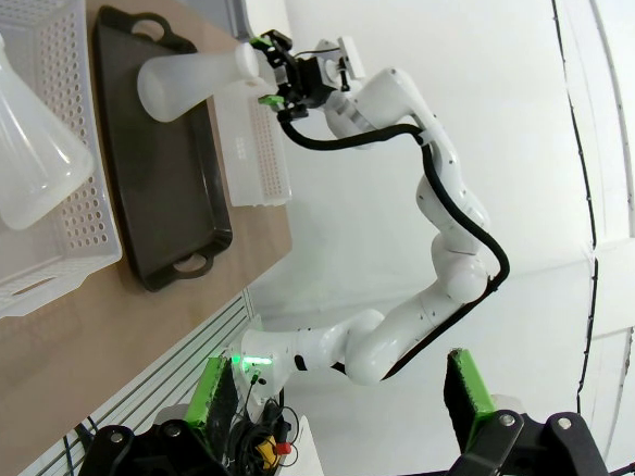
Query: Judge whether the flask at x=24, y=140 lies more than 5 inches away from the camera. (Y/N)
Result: Y
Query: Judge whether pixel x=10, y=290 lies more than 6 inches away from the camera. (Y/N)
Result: Y
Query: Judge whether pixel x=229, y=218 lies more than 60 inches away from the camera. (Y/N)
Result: N
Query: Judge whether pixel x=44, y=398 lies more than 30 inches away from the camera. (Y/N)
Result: N
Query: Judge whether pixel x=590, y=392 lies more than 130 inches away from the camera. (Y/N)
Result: N
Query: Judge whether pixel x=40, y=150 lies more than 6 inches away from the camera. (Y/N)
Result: Y
